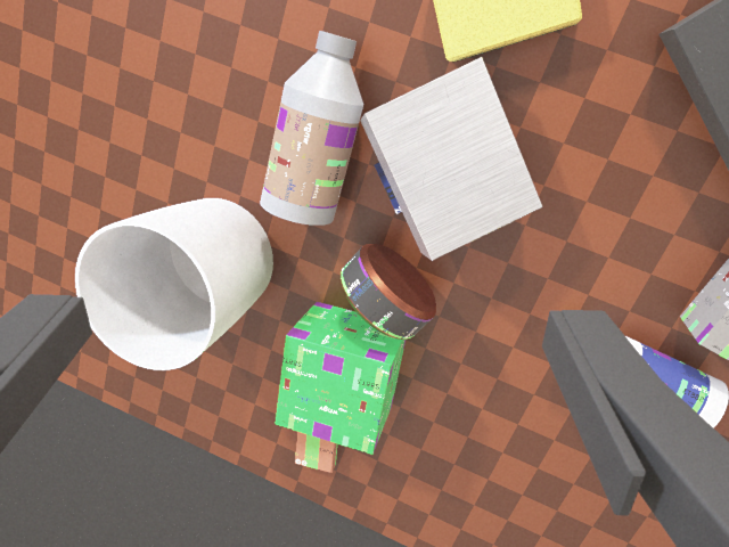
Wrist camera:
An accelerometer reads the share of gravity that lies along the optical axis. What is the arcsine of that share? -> 66°.
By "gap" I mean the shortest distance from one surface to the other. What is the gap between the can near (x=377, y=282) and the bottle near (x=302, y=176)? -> 1.3 inches.
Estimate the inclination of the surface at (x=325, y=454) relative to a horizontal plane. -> 0°.
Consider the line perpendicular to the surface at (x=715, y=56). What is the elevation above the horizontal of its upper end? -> 90°.
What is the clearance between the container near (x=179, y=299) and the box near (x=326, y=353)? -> 1.8 inches.
